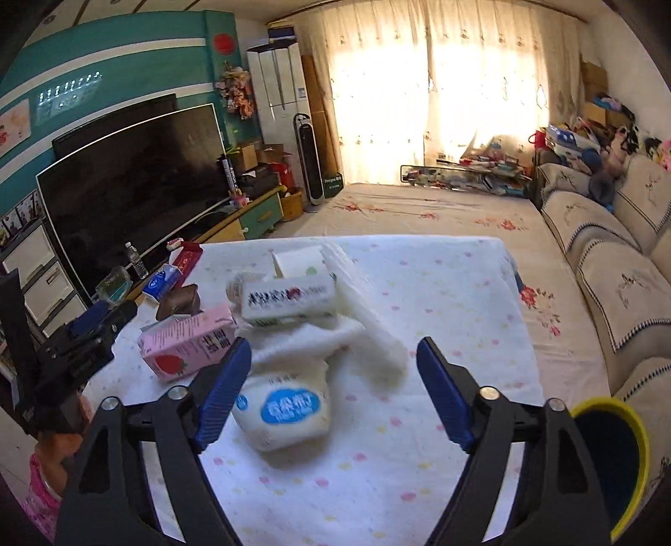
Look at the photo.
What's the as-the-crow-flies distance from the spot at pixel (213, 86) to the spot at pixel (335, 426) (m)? 2.659
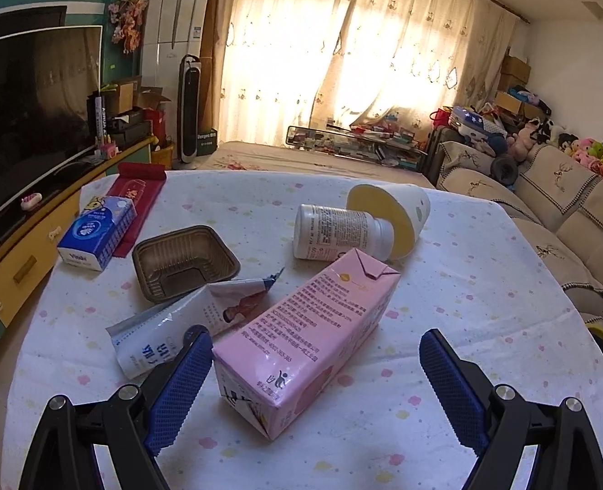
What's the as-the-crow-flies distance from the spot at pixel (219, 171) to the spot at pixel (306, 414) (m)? 0.274
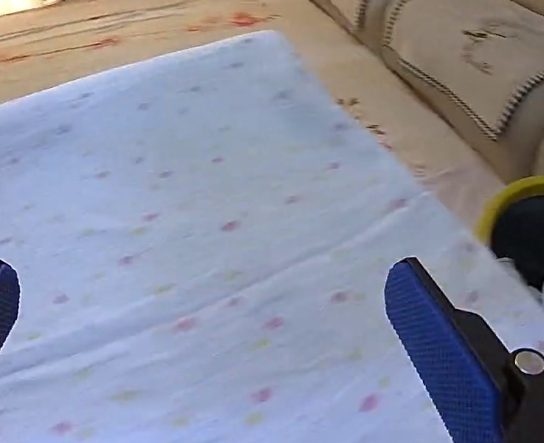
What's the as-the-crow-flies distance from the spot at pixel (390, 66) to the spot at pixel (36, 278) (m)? 1.366
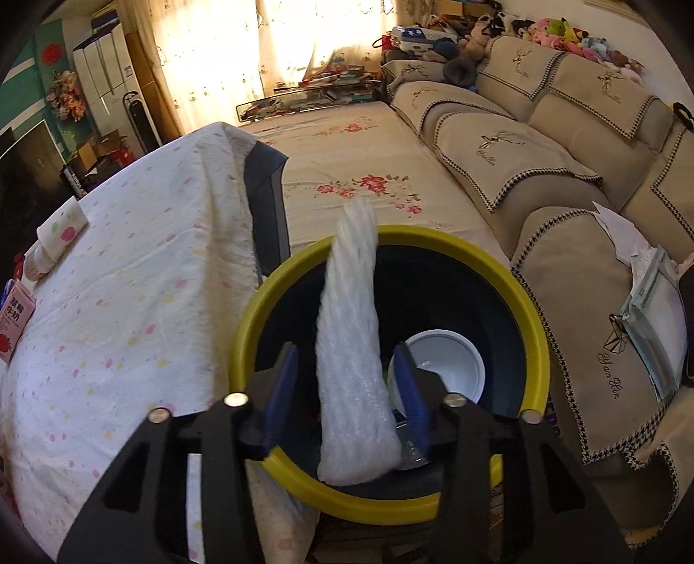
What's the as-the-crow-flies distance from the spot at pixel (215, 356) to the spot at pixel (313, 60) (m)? 2.750
